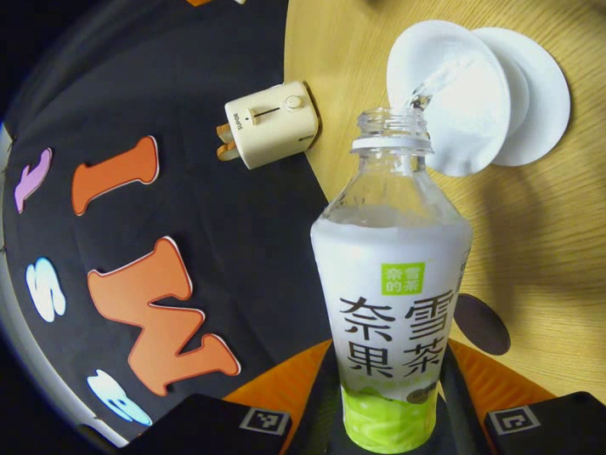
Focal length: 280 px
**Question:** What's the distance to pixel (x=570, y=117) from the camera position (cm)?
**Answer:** 8.0

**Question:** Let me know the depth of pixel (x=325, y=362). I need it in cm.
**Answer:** 11.2

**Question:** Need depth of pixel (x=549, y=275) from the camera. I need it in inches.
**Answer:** 5.3

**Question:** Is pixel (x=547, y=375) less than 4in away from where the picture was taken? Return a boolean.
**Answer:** false

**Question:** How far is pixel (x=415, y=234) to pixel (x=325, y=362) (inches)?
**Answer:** 3.3

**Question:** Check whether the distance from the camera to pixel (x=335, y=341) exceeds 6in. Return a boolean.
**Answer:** false

